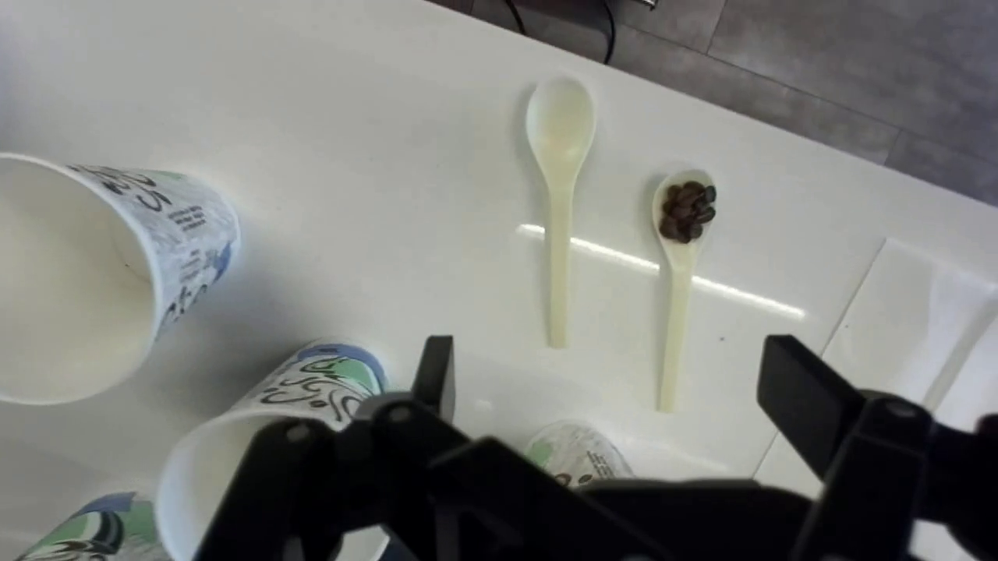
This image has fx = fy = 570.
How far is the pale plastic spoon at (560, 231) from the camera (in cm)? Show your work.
Actual size ≈ 14.7 cm
Edges: (560, 78), (560, 347)
Size in pixels = 347 - 78 = 269 px
Distance = focal length · actual size / size in pixels = 570 · 14.7 / 269 = 31.1 cm
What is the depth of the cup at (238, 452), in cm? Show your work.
Actual size ≈ 12.0 cm
Edges: (157, 523), (361, 348)
Size in pixels = √((361 - 157)² + (523 - 348)²) = 269 px
Distance = focal length · actual size / size in pixels = 570 · 12.0 / 269 = 25.4 cm
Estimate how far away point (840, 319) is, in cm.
34.1
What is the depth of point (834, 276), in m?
0.333
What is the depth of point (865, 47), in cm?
114.9
